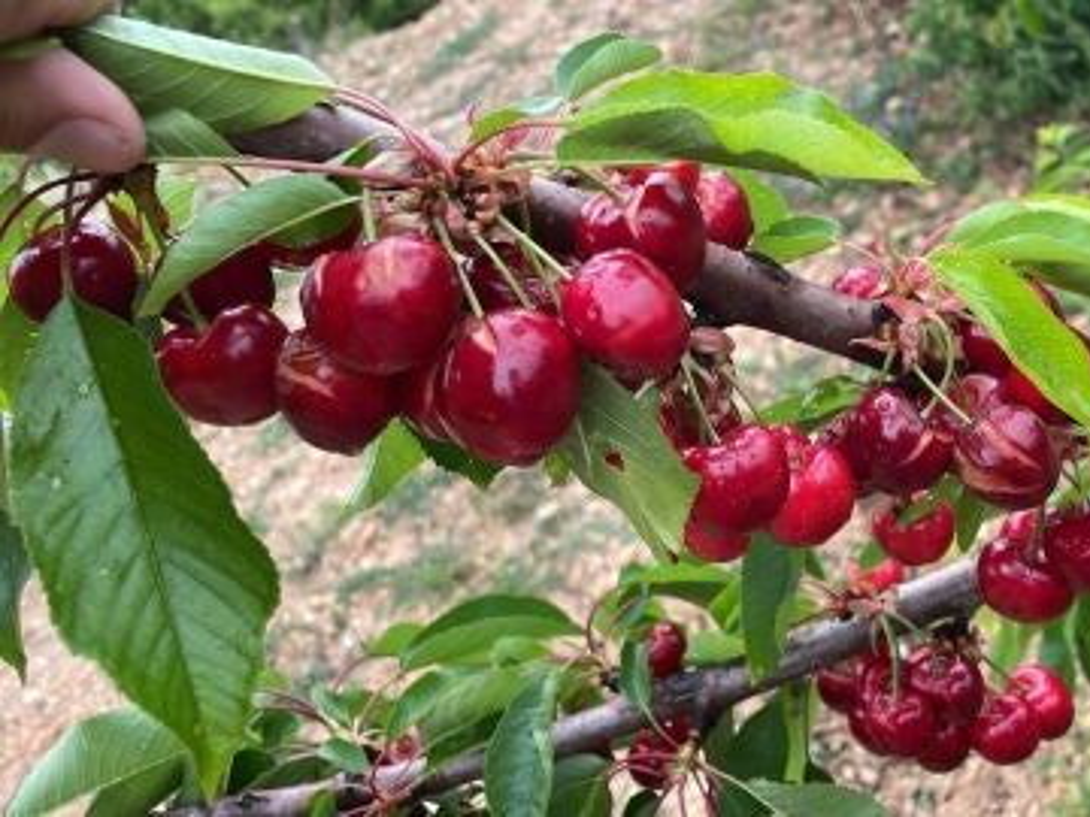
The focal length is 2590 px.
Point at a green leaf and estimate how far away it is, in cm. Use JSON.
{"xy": [731, 128], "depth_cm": 42.0}
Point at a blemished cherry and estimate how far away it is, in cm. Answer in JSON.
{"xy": [383, 304], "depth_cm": 41.1}
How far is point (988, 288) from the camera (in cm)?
46.6
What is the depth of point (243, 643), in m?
0.408
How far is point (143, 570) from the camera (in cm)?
40.4
